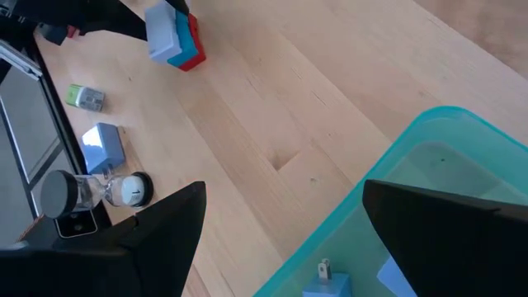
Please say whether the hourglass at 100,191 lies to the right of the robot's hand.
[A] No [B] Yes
[A]
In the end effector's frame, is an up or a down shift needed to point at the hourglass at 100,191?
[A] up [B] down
[B]
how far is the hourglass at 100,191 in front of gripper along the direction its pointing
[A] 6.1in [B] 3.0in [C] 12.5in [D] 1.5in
[A]
